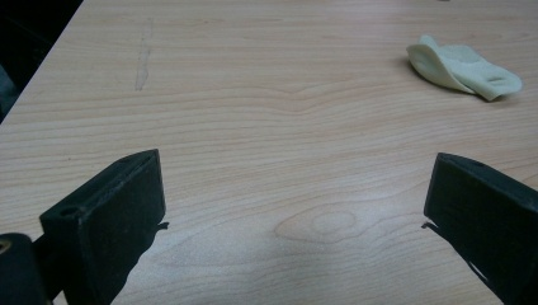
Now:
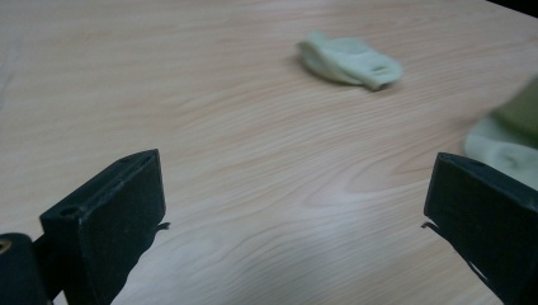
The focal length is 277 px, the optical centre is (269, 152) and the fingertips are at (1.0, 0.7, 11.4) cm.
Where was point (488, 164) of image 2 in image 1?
out of view
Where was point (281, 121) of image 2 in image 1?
[396, 118]
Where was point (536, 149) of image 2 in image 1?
out of view
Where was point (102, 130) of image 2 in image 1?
[232, 105]
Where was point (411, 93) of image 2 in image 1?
[530, 108]
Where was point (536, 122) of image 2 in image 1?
out of view
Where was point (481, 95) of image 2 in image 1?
out of view
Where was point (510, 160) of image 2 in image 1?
out of view
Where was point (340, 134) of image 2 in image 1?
[458, 138]
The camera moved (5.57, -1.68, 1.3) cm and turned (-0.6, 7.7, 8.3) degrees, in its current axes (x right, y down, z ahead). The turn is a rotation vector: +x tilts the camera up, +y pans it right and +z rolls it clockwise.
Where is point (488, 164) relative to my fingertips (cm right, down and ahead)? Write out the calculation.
In image 1: out of view, so can't triangulate
Depth by eye ≈ 18.9 cm
Right of the camera ≈ 15.2 cm
Down from the camera ≈ 0.8 cm
Offset = (right, down, depth) - fingertips = (15.2, 0.8, 18.9) - (1.0, 0.7, 11.4) = (14.2, 0.1, 7.5) cm
Between the fingers? no
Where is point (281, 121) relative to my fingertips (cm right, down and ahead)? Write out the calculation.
In image 1: (396, 118)
Lens distortion: small
Corrected for the turn = (396, 118) rotated by (0.6, -7.7, -8.3) degrees = (348, 102)
Shift in x = 348 - 281 = 67 px
Pixels from centre = 348 - 269 = 79 px
Depth = (focal length * move right - pixels from centre * move ahead) / shift = (277 * 5.57 - 79 * 1.3) / 67 = (1542.89 - 102.7) / 67 = 1440.19 / 67 = 21.5 cm
Right of the camera = (x - centre x) * depth / focal length = (281 - 269) * 21.5 / 277 = 0.9 cm
Down from the camera = (y - centre y) * depth / focal length = (121 - 152) * 21.5 / 277 = -2.4 cm
Offset = (right, down, depth) - fingertips = (0.9, -2.4, 21.5) - (1.0, 0.7, 11.4) = (-0.1, -3.1, 10.1) cm
Between the fingers? no
